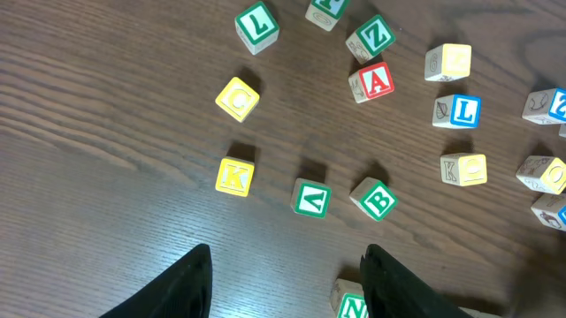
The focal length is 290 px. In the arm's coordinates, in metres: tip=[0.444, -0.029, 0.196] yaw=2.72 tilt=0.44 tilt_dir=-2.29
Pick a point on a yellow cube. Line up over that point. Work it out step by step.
Yellow cube: pixel (239, 97)
Going straight down, the gripper lands at: (257, 184)
Offset right in the picture ≈ -0.019 m
Offset up in the picture ≈ 0.084 m
Picture right, in the arm's axes = (cos(yaw), sin(yaw)) = (cos(2.72), sin(2.72)) = (-0.912, 0.409)
Picture up, in the arm's axes = (-sin(yaw), cos(yaw)) = (-0.409, -0.912)
Move = offset right × picture right + offset up × picture up = -0.019 × (-0.912, 0.409) + 0.084 × (-0.409, -0.912) = (-0.017, -0.084) m
New position = tip + move = (0.444, -0.029) + (-0.017, -0.084) = (0.427, -0.113) m
Distance to move = √((-0.017)² + (-0.084)²) = 0.086 m
Lined up to begin with (within 0.02 m)? 0.086 ≥ 0.02, so no
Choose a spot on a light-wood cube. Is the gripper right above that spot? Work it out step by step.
Light-wood cube: pixel (541, 172)
Going straight down, the gripper lands at: (257, 184)
Offset right in the picture ≈ 0.297 m
Offset up in the picture ≈ 0.014 m
Picture right, in the arm's axes = (cos(yaw), sin(yaw)) = (cos(2.72), sin(2.72)) = (-0.912, 0.409)
Picture up, in the arm's axes = (-sin(yaw), cos(yaw)) = (-0.409, -0.912)
Move = offset right × picture right + offset up × picture up = 0.297 × (-0.912, 0.409) + 0.014 × (-0.409, -0.912) = (-0.277, 0.109) m
New position = tip + move = (0.444, -0.029) + (-0.277, 0.109) = (0.167, 0.080) m
Distance to move = √((-0.277)² + 0.109²) = 0.298 m
Lined up (within 0.02 m)? 0.298 ≥ 0.02, so no
